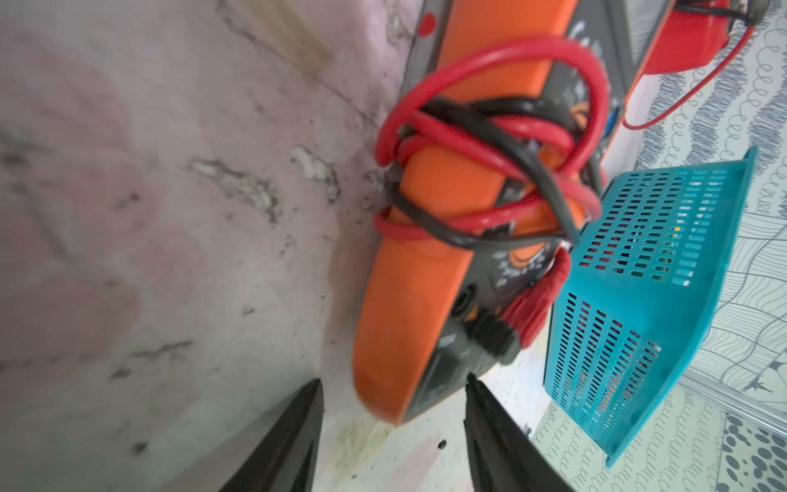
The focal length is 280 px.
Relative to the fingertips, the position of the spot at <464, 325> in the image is higher.
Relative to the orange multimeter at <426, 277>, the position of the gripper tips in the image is lower.
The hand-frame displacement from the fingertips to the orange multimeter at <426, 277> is 9 millimetres right, 47 millimetres up and 0 millimetres back.
